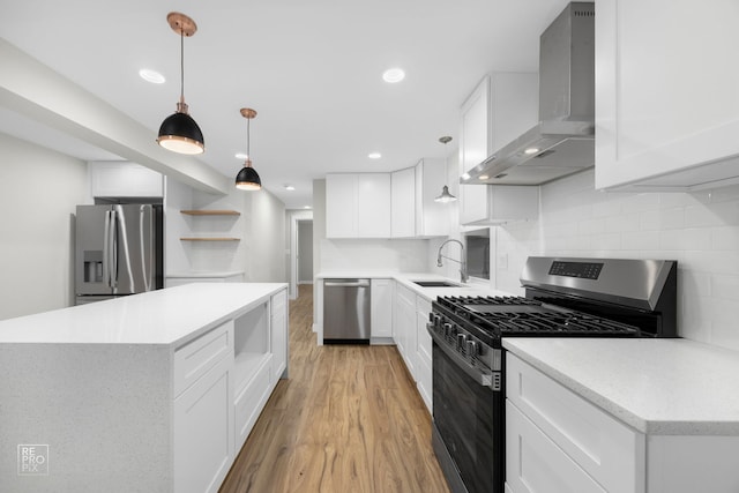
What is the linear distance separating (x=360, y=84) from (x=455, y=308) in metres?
1.61

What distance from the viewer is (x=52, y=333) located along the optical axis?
1205 millimetres

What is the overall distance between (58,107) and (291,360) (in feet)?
9.51

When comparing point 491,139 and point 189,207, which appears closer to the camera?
point 491,139

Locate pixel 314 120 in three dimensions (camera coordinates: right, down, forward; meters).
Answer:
(-0.49, -1.11, 2.71)

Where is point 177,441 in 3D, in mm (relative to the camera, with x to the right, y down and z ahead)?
(-703, 713, 1121)

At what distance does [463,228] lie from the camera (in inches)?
130

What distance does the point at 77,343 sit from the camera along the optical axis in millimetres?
1099

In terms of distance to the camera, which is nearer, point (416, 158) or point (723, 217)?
point (723, 217)

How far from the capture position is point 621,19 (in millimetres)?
998

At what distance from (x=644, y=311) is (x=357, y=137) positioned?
266cm

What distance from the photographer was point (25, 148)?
3215mm

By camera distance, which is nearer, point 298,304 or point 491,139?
point 491,139

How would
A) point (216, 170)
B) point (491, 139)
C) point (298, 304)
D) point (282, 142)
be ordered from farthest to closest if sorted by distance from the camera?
point (298, 304) > point (216, 170) > point (282, 142) > point (491, 139)

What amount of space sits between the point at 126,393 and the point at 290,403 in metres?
1.58

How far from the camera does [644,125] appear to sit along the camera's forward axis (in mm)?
903

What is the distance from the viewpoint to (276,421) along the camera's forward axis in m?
2.20

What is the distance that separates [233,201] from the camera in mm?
4797

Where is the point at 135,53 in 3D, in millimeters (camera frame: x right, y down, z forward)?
(-1364, -1125, 1789)

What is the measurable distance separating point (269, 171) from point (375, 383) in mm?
3244

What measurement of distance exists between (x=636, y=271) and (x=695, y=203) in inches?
11.9

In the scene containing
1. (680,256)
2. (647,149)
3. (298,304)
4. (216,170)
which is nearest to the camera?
(647,149)

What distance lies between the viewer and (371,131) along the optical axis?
2949 millimetres
